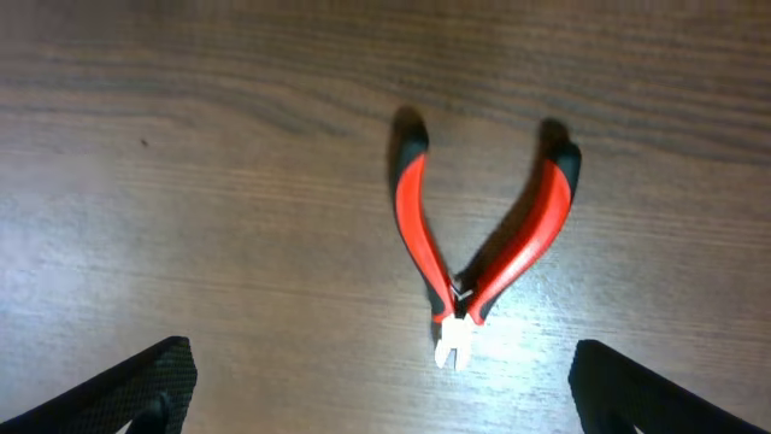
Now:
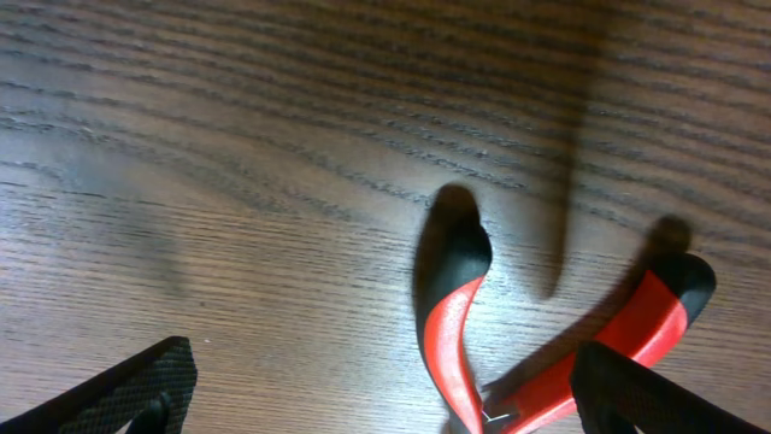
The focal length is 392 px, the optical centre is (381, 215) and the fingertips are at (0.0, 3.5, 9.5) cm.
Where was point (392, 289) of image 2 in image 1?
[375, 189]
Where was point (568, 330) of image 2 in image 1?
[504, 219]
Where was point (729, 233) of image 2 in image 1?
[593, 128]
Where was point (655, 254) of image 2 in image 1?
[547, 148]
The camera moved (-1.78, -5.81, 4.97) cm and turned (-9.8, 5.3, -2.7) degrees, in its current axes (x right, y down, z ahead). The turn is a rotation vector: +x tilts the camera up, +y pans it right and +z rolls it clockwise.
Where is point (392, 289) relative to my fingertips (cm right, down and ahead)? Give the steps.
Same point in image 1: (375, 189)
Lens distortion: small
Without the rotation = (375, 189) rotated by (9.8, -5.3, 2.7) degrees = (341, 119)
Shift in y = 119 - 289 = -170 px
Pixels from centre = 119 - 215 = -96 px
Depth = (focal length · move down - pixels from centre · move ahead) / shift = (392 · (-5.81) - (-96) · 4.97) / (-170) = (-2277.52 - (-477.12)) / (-170) = -1800.4 / (-170) = 10.6 cm
Right of the camera = (x - centre x) · depth / focal length = (392 - 381) · 10.6 / 392 = 0.3 cm
Down from the camera = (y - centre y) · depth / focal length = (289 - 215) · 10.6 / 392 = 2.0 cm
Offset = (right, down, depth) - fingertips = (0.3, 2.0, 10.6) - (0.0, 3.5, 9.5) = (0.3, -1.5, 1.1) cm
Would closing now pinch that exact spot? no
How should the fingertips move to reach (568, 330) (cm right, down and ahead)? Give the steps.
Same point in image 1: (504, 219)
Lens distortion: small
Without the rotation = (504, 219) rotated by (9.8, -5.3, 2.7) degrees = (468, 157)
Shift in y = 157 - 330 = -173 px
Pixels from centre = 157 - 215 = -58 px
Depth = (focal length · move down - pixels from centre · move ahead) / shift = (392 · (-5.81) - (-58) · 4.97) / (-173) = (-2277.52 - (-288.26)) / (-173) = -1989.26 / (-173) = 11.5 cm
Right of the camera = (x - centre x) · depth / focal length = (568 - 381) · 11.5 / 392 = 5.5 cm
Down from the camera = (y - centre y) · depth / focal length = (330 - 215) · 11.5 / 392 = 3.4 cm
Offset = (right, down, depth) - fingertips = (5.5, 3.4, 11.5) - (0.0, 3.5, 9.5) = (5.5, -0.1, 2.0) cm
Would closing now pinch that exact spot? no
